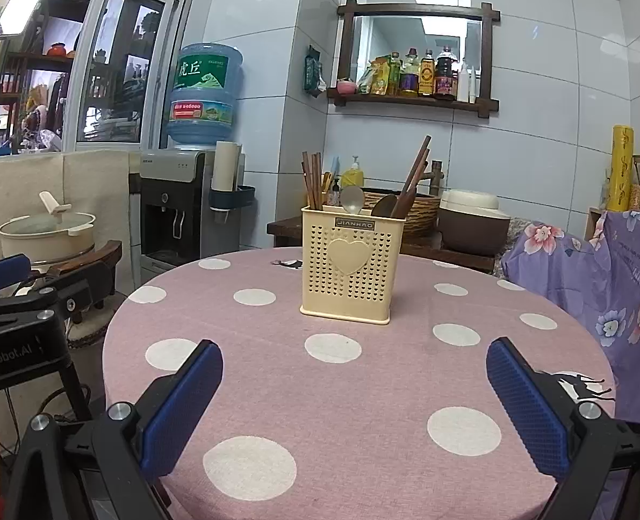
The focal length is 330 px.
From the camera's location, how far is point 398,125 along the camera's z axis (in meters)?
1.38

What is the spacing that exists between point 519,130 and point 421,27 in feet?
2.21

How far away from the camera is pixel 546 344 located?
0.40 m

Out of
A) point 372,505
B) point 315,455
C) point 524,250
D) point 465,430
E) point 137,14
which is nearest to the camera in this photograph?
point 372,505

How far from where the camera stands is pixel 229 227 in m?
1.26

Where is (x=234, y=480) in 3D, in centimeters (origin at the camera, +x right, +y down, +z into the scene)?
(-6.8, 16.3, 19.9)

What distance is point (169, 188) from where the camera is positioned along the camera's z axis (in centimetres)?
107.9

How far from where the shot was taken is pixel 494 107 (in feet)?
3.78

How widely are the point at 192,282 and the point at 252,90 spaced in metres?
0.94

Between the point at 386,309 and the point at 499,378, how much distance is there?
0.38 meters

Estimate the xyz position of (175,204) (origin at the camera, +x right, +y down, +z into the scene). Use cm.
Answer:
(-51.8, -19.0, 109.0)

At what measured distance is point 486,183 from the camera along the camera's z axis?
128.6 cm

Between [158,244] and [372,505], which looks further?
[158,244]

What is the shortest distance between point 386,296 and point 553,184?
3.995ft

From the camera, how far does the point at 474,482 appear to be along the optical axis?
19.3 cm

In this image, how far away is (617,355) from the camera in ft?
2.02

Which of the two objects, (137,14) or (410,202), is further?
(137,14)

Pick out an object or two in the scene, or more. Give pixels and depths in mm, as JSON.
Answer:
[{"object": "tabletop", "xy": [387, 384], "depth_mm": 332}, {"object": "utensil holder", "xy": [346, 271], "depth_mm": 462}]
